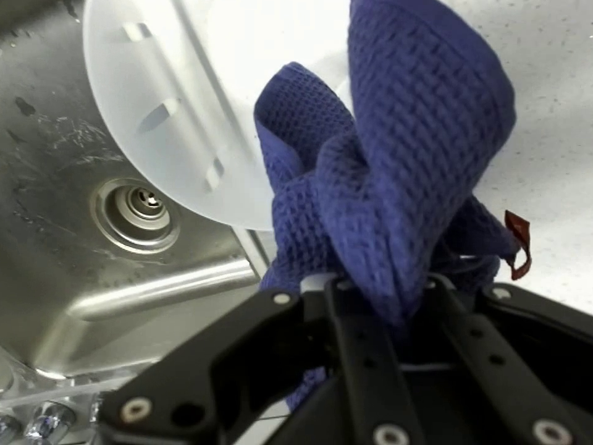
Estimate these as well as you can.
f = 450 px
Question: camera to the drain at (x=138, y=213) distance pls
A. 1203 mm
B. 263 mm
C. 562 mm
D. 123 mm
Answer: C. 562 mm

Question: whats closer to the camera the spot at pixel (x=522, y=32) or the spot at pixel (x=571, y=201)
A. the spot at pixel (x=522, y=32)
B. the spot at pixel (x=571, y=201)
Answer: A. the spot at pixel (x=522, y=32)

Question: Estimate the camera's range to the spot at pixel (x=157, y=394).
A. 42 mm
B. 21 mm
C. 11 mm
D. 85 mm
Answer: D. 85 mm

Question: Along the viewing direction, how far away is the spot at pixel (x=508, y=144)?
A. 344 mm
B. 577 mm
C. 969 mm
D. 1626 mm
Answer: A. 344 mm

Question: What's the camera's distance to the spot at pixel (x=57, y=78)?
A. 944 mm
B. 238 mm
C. 474 mm
D. 1879 mm
Answer: C. 474 mm

Question: The spot at pixel (x=143, y=237) — depth?
A. 1090 mm
B. 576 mm
Answer: B. 576 mm

Question: Camera-to-spot at pixel (x=52, y=285) range?
A. 1283 mm
B. 2650 mm
C. 621 mm
Answer: C. 621 mm

